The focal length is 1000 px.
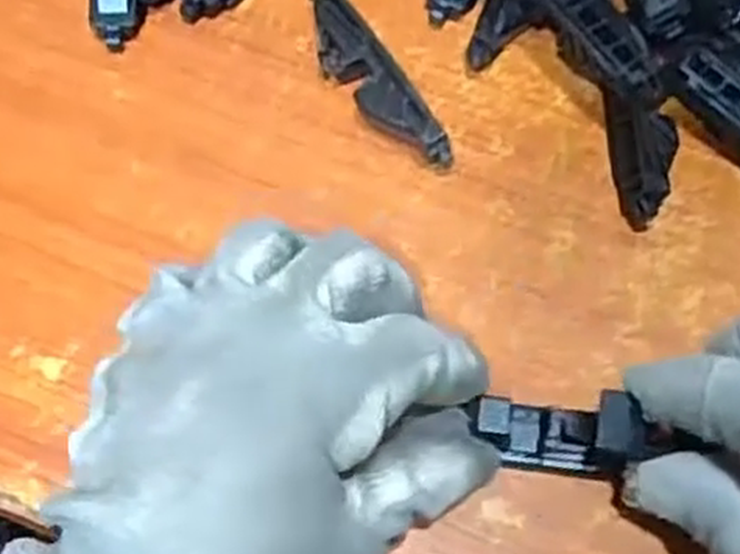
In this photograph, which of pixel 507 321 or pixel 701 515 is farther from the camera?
pixel 507 321

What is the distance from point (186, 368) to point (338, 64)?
0.14m

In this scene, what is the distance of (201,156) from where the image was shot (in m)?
0.34

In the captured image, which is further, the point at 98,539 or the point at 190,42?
the point at 190,42

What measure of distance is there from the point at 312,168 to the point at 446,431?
0.360ft

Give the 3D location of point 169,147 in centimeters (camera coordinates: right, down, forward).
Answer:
(-6.9, -4.5, 34.6)

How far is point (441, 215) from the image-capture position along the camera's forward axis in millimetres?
338

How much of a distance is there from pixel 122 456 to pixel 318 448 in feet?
0.17

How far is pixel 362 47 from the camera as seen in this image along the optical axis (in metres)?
0.35

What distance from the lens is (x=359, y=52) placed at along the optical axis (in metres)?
0.35

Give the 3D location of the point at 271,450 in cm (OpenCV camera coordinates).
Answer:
(-2.3, 4.1, 23.4)

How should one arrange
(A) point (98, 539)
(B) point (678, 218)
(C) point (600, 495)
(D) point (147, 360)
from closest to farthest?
(A) point (98, 539) → (D) point (147, 360) → (C) point (600, 495) → (B) point (678, 218)

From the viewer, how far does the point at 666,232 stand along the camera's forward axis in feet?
1.11

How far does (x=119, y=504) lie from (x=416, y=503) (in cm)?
8.1

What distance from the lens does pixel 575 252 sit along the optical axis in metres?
0.33

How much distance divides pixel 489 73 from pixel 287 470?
18.7cm

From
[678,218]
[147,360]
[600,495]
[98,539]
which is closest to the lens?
[98,539]

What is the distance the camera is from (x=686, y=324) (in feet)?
1.05

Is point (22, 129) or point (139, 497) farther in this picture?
point (22, 129)

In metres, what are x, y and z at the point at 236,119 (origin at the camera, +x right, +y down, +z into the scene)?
(-0.047, -0.055, 0.352)

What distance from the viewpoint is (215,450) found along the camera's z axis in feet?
0.77

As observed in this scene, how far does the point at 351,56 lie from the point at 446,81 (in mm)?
37

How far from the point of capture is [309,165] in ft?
1.13
